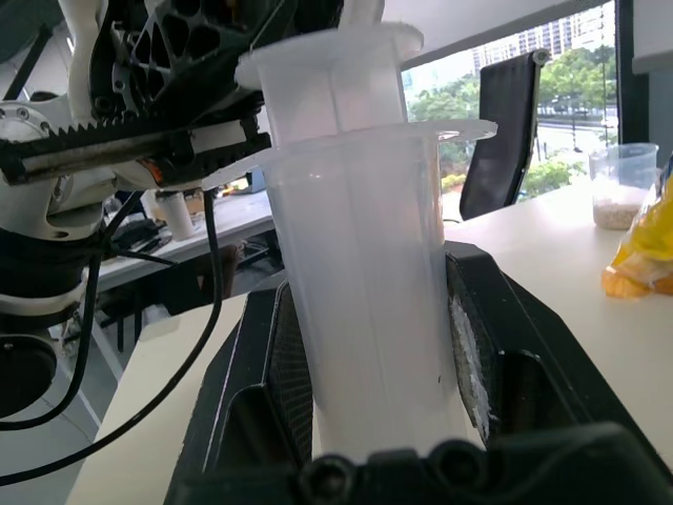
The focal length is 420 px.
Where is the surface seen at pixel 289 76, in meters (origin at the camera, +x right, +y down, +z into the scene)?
(-0.007, -0.032, 0.075)

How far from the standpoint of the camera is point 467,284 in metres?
0.073

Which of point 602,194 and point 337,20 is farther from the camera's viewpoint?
point 602,194

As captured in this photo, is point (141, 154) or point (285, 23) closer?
point (285, 23)

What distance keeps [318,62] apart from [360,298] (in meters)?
0.043

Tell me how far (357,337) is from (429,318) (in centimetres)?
1.5

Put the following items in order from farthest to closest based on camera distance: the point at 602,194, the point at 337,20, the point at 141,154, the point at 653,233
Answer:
the point at 602,194 → the point at 653,233 → the point at 141,154 → the point at 337,20

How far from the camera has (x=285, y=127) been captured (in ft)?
0.258

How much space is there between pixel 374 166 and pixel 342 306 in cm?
2.6

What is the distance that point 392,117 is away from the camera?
76 mm

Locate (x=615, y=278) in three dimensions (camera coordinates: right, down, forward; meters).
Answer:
(0.253, 0.024, 0.366)

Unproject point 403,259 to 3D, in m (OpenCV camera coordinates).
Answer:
(0.013, 0.001, 0.076)

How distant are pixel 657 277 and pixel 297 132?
15.55 inches

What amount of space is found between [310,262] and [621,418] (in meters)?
0.055

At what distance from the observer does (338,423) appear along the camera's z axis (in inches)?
3.45

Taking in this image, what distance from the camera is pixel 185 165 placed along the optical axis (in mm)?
117

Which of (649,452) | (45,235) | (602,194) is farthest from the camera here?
(602,194)

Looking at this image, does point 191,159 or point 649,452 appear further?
point 191,159

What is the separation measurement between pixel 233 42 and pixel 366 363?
0.225 ft

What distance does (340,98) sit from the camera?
2.94 inches

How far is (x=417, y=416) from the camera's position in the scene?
0.279 feet

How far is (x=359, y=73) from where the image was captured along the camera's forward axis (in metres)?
0.074

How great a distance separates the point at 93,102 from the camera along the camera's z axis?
12.3 cm
